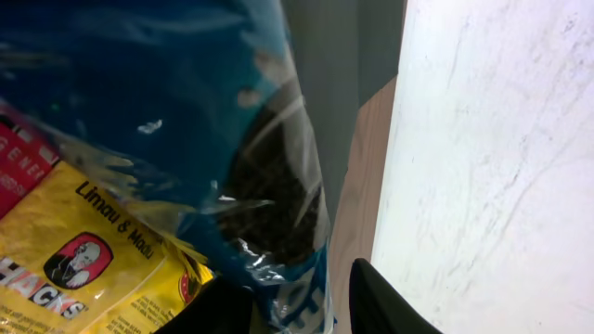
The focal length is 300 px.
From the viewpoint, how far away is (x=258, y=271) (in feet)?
0.260

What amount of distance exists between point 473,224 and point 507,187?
69 millimetres

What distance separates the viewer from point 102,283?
104 millimetres

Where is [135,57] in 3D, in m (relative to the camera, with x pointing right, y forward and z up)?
(-0.033, 0.060, 0.022)

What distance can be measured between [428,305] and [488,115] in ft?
1.140

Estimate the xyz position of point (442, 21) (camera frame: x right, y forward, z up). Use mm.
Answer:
(133, 280, 137)

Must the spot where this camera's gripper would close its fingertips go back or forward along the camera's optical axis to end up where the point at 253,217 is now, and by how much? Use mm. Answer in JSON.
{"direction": "back", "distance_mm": 20}

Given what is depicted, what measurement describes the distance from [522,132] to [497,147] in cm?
2.8

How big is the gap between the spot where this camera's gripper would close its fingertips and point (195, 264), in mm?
68

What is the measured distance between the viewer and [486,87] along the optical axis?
283 millimetres

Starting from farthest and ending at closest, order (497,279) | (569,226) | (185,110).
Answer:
(497,279), (569,226), (185,110)

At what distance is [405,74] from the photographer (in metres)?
0.328

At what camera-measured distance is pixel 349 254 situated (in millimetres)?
448

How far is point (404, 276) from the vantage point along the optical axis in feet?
1.643

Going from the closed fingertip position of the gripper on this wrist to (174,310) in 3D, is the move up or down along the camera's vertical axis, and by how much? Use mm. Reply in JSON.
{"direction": "down", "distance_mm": 30}

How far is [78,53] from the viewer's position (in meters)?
0.059

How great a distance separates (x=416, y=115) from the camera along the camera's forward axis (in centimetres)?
34.4

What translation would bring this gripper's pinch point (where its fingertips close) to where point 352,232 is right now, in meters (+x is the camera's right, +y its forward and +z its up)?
(0.073, 0.321, -0.056)

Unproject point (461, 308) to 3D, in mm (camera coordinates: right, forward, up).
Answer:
(243, 447, -211)

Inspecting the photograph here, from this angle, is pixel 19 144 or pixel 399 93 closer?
pixel 19 144

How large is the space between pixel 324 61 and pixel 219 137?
0.553 ft

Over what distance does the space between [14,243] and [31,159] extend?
2.4cm

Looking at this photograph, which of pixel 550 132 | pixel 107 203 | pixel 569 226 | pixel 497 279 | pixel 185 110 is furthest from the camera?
pixel 497 279

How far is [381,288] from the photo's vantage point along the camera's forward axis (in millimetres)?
72

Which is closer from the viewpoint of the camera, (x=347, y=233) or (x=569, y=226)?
(x=569, y=226)

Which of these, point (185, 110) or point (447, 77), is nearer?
point (185, 110)

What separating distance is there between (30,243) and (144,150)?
0.054 meters
